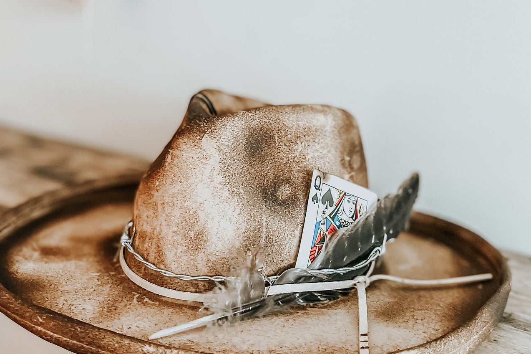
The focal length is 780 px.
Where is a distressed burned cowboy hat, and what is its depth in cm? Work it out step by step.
Position in the image: (264, 216)
Endpoints: (136, 216), (489, 273)
Apparent size = sqrt((489 - 136)**2 + (273 - 216)**2) = 358 px
Physical size ~ 26.6 cm
Depth = focal length * physical size / apparent size = 780 * 26.6 / 358 = 58.0 cm
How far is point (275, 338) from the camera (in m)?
0.539
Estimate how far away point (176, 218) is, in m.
0.567
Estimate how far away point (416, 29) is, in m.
0.758
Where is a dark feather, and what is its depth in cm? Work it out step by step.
Position in the image: (350, 249)
Endpoints: (254, 314), (419, 183)
Apparent size = sqrt((419 - 254)**2 + (314 - 183)**2) = 211 px
Physical size ~ 16.2 cm
Depth = focal length * physical size / apparent size = 780 * 16.2 / 211 = 59.9 cm
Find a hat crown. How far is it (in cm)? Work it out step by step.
Position in the image: (238, 183)
Endpoints: (136, 249), (348, 112)
Apparent size = sqrt((348 - 136)**2 + (249 - 112)**2) = 252 px
Physical size ~ 18.6 cm
Depth = focal length * physical size / apparent size = 780 * 18.6 / 252 = 57.6 cm
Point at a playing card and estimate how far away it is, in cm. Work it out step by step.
Position in the image: (330, 212)
Endpoints: (295, 266), (352, 182)
Apparent size = sqrt((352 - 295)**2 + (266 - 182)**2) = 102 px
Physical size ~ 7.7 cm
Depth = focal length * physical size / apparent size = 780 * 7.7 / 102 = 58.9 cm
